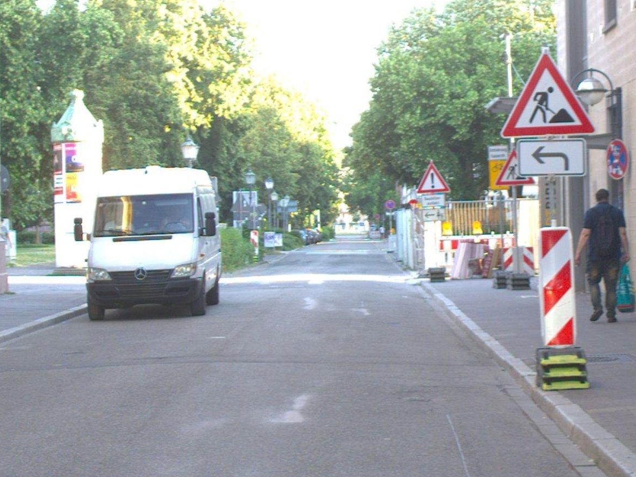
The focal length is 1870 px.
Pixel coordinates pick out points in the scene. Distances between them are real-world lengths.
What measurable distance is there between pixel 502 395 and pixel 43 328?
11.9m

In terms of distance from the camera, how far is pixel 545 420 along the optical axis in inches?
586

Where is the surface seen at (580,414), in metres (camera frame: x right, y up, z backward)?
(1.98, -1.32, -14.15)

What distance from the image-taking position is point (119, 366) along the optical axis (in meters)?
20.0

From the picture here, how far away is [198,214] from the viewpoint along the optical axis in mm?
31587

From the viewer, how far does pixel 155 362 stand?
2055 cm

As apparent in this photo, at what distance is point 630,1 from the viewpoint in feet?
101

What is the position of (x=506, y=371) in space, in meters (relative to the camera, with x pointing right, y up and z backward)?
(1.94, -1.36, -19.25)

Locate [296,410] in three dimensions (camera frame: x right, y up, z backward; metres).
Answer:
(-0.17, -1.37, -15.09)

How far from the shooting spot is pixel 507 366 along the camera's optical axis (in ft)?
66.7

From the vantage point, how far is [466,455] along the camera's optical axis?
12.5 metres

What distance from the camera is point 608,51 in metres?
32.6

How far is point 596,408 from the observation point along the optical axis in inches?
580

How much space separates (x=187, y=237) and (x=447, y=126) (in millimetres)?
50575
